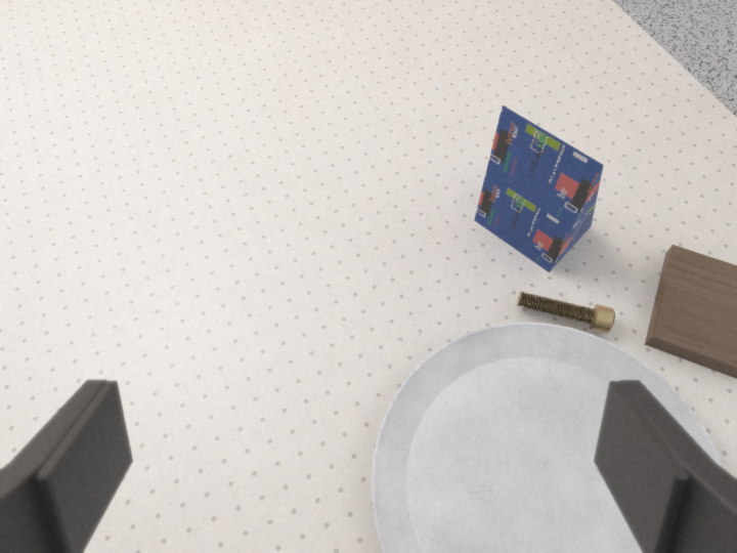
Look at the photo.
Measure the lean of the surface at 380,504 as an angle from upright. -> 57 deg
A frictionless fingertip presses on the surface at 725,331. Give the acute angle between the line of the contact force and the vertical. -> 0 deg
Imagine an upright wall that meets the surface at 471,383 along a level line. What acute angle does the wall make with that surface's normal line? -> 0 deg
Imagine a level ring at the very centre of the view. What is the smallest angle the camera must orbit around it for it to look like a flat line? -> 60 deg
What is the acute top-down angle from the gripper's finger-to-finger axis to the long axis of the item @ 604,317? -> 17 deg
